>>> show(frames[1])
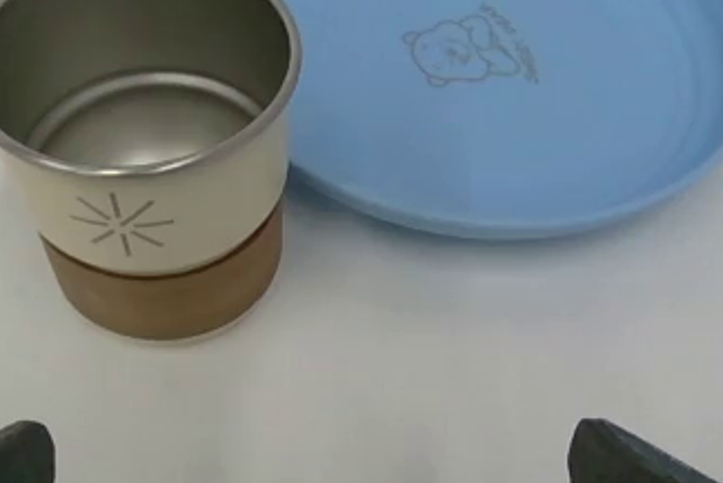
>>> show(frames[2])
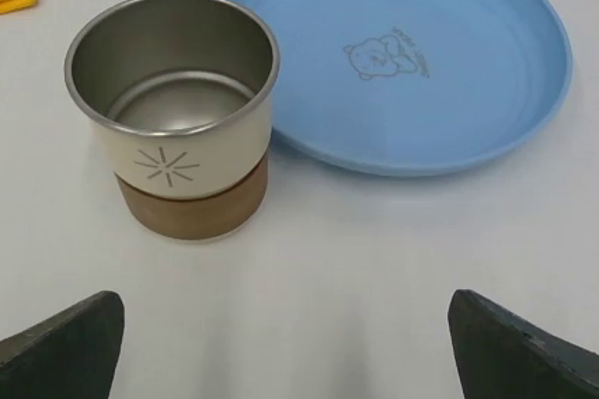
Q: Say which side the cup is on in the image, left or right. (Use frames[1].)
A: left
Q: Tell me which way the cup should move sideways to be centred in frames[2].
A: right
